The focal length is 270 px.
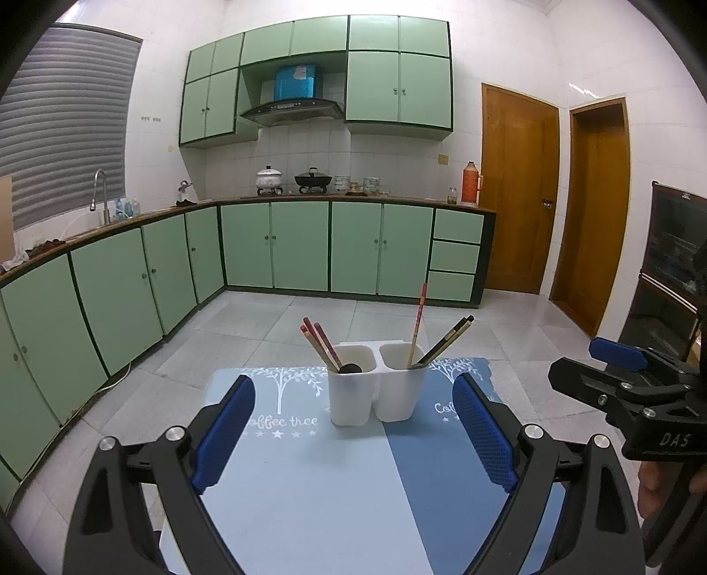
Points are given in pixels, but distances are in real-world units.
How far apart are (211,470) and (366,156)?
2456 mm

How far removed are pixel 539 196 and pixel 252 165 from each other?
281.9 centimetres

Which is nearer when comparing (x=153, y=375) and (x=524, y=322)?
(x=153, y=375)

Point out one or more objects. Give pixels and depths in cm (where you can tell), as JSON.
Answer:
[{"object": "white two-compartment utensil holder", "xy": [376, 389], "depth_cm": 38.8}, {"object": "dark cabinet", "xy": [672, 266]}, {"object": "blue two-tone mat", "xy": [309, 487], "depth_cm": 30.6}, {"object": "dark spoon", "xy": [350, 367], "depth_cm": 36.9}]

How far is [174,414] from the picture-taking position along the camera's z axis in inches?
36.91

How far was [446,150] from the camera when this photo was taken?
202.6 cm

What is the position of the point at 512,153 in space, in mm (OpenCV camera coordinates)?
(1481, -1372, 1929)

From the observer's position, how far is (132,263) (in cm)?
109.2

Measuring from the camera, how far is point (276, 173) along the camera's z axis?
200.6 cm

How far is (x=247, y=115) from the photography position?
1662mm

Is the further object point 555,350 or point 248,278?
point 248,278

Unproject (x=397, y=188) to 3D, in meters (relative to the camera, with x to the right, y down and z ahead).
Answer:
(0.384, -0.987, 2.218)

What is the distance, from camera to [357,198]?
1.792 meters

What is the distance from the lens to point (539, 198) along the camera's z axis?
2.060m

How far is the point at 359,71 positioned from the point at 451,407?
2.136 meters

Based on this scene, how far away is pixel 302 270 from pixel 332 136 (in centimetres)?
124.2

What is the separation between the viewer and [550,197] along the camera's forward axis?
2029 millimetres
